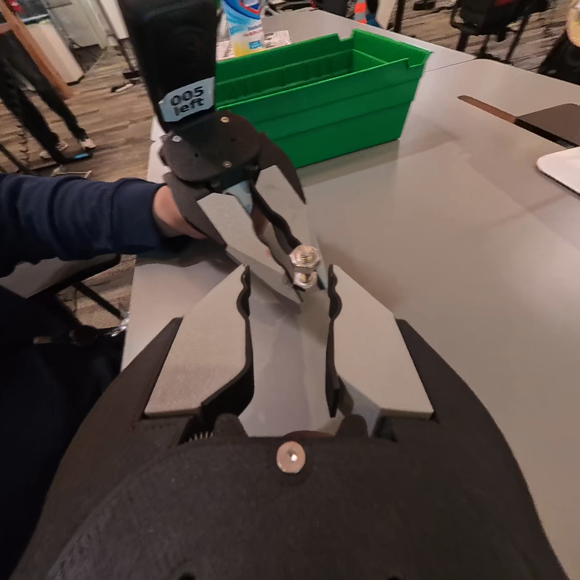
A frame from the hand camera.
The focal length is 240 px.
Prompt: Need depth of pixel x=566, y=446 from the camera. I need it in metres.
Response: 0.152 m

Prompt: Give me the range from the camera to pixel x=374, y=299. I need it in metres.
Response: 0.103 m

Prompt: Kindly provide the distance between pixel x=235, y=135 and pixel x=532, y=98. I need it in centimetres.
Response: 55.5 cm

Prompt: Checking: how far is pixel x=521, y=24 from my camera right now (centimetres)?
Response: 145.6 cm

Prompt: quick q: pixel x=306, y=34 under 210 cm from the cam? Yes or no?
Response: yes

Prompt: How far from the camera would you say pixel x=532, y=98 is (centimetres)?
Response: 41.7 cm

